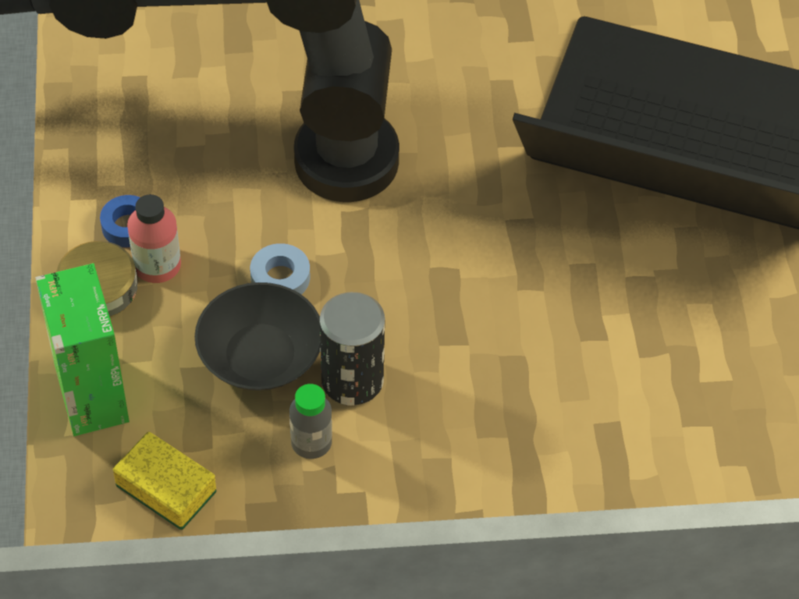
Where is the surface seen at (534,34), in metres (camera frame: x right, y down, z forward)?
(0.161, -0.318, 2.466)

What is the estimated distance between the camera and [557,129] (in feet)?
7.021

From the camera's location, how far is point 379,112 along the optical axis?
2.194m

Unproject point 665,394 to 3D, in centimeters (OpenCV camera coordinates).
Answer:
(28.1, 10.0, 217.7)

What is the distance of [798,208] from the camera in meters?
2.180

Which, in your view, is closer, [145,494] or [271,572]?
[271,572]

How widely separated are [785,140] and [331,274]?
1.809ft

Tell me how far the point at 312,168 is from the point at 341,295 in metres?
0.252

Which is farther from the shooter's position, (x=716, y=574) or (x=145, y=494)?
(x=145, y=494)

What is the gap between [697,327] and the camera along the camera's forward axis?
2226mm

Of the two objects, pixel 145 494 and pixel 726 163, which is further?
pixel 726 163

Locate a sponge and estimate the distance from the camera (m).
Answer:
(165,480), 2.065 m

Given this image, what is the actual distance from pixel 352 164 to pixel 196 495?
447 millimetres

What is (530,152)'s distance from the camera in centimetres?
232.1

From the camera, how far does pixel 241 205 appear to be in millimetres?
2310

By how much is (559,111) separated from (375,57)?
278 millimetres

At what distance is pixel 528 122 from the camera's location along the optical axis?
214.5 cm

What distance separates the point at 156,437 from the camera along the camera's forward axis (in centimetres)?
209.4
